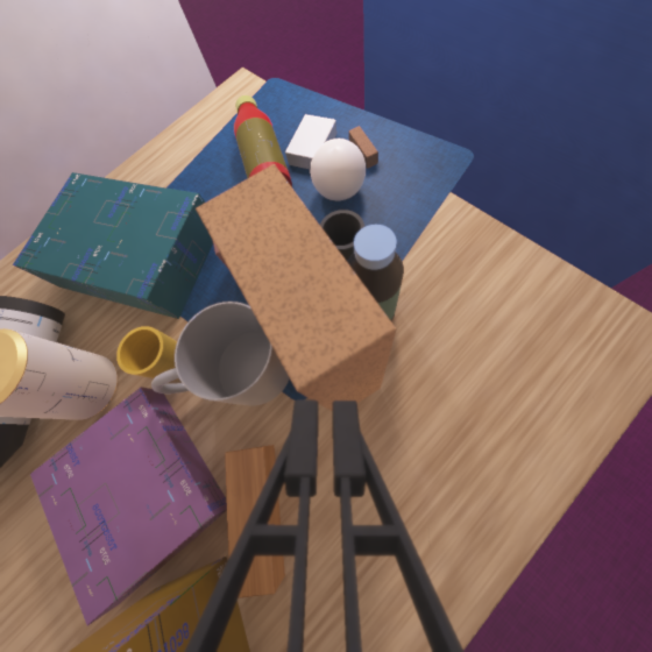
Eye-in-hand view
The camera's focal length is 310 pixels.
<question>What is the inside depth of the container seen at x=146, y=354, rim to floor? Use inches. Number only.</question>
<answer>2.2</answer>
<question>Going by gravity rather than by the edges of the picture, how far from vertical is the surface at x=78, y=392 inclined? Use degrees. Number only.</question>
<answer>0</answer>
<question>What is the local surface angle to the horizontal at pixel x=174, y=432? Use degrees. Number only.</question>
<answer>89</answer>
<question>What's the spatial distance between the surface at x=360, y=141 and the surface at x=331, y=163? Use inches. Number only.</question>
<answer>3.7</answer>
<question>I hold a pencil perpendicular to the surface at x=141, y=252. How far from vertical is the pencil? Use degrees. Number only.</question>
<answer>0</answer>
